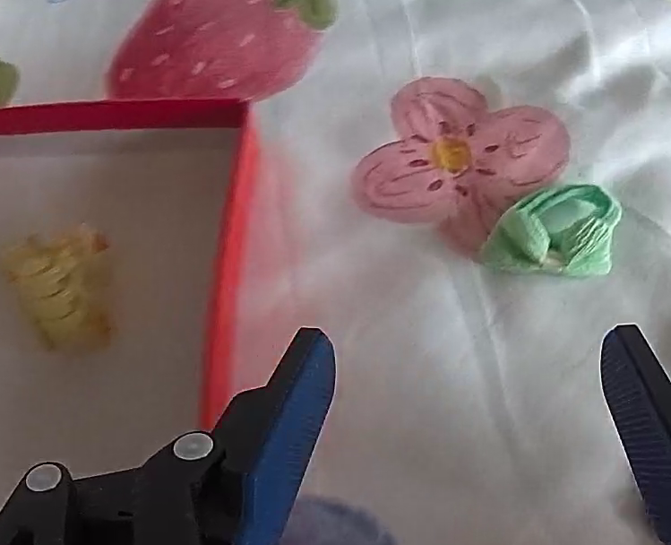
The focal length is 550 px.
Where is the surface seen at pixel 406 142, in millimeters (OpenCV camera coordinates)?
(28, -53, 221)

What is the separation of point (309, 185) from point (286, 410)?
135 millimetres

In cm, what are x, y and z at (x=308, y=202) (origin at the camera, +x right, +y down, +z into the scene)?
(-1.0, -2.6, 21.3)

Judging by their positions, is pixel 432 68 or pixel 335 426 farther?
pixel 432 68

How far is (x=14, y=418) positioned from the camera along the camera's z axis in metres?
0.179

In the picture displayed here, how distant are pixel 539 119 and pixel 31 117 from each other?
228 mm

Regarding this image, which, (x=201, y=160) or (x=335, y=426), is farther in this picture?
(x=201, y=160)

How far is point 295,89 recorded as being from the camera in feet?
0.776

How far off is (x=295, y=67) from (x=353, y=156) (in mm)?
56

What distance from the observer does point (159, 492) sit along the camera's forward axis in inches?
2.99

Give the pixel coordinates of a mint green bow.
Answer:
(554,229)

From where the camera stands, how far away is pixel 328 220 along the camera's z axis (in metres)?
0.209

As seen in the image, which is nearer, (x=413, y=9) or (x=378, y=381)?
(x=378, y=381)

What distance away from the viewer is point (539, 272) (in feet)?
0.640

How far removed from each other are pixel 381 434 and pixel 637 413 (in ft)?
0.323

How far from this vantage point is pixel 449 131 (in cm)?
22.2

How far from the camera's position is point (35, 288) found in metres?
0.172

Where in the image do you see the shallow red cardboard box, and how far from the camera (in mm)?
(227,211), 180 mm

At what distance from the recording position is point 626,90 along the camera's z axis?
22.4 centimetres
